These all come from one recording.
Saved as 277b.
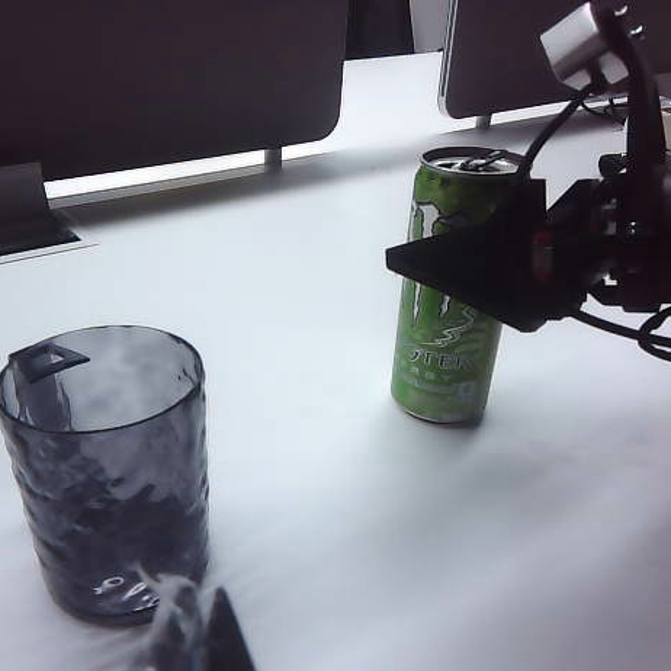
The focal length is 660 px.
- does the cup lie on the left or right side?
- left
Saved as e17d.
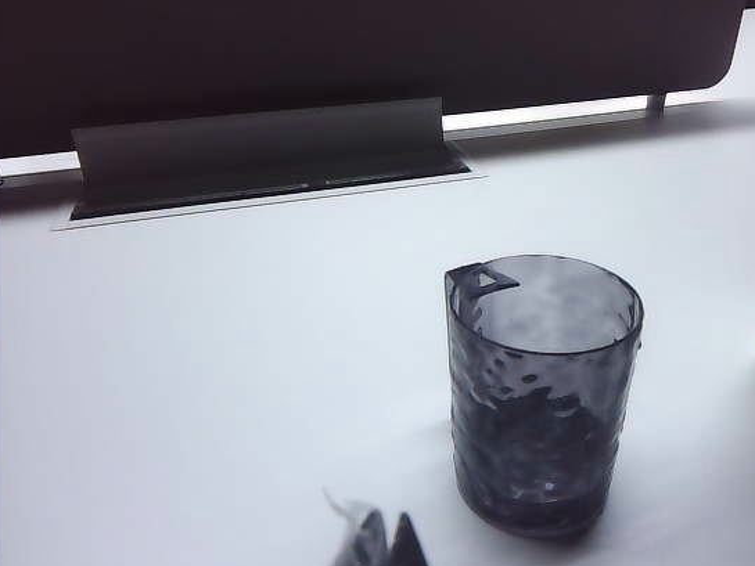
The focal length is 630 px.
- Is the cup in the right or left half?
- right
